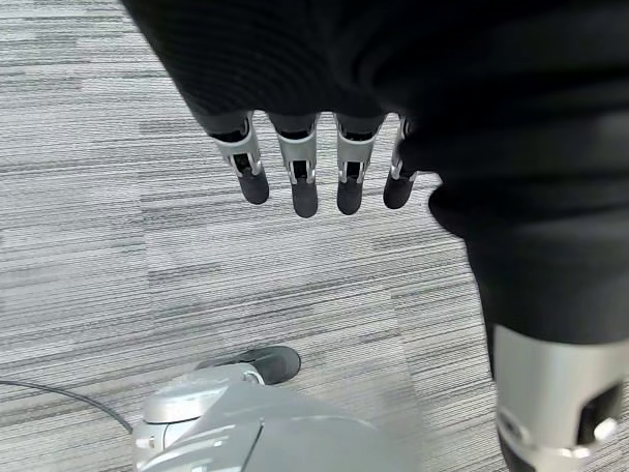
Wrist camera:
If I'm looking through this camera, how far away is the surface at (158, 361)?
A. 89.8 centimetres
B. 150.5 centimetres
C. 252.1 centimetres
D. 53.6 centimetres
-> D
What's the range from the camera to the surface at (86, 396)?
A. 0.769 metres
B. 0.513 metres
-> B
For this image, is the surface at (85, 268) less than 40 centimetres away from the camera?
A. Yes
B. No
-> B
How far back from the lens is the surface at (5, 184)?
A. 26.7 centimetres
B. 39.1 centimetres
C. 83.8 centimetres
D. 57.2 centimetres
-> D
